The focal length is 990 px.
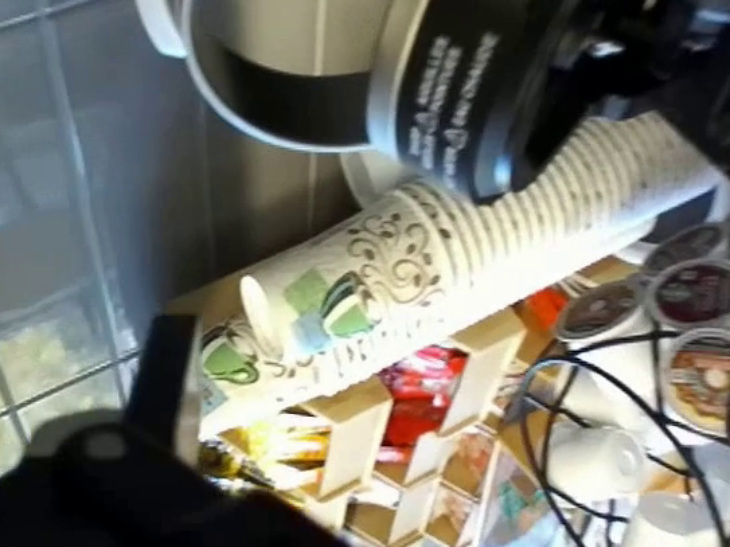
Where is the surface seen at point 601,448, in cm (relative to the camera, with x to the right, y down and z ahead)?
(13.5, 10.1, 58.7)

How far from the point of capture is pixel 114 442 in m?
0.114

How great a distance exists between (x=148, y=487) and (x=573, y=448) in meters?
0.520

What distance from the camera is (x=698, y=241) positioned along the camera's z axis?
0.539 metres

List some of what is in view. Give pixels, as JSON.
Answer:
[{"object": "raised lid", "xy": [455, 67]}]

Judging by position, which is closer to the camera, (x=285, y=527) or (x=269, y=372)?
(x=285, y=527)

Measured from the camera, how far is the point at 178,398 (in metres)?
0.128

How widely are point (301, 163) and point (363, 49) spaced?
11.9 centimetres

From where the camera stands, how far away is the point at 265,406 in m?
0.690

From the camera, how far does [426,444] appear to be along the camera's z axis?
1.027 metres

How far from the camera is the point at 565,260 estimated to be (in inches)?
26.92

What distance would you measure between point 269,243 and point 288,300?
33.4 cm

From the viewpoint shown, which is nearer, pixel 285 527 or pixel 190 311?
pixel 285 527

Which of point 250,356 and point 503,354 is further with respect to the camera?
point 503,354

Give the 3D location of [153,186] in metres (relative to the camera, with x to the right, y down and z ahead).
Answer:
(-0.172, -0.071, 0.788)

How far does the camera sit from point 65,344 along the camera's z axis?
2.870 ft

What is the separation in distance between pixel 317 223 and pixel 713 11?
702 mm

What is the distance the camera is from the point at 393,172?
2.323 feet
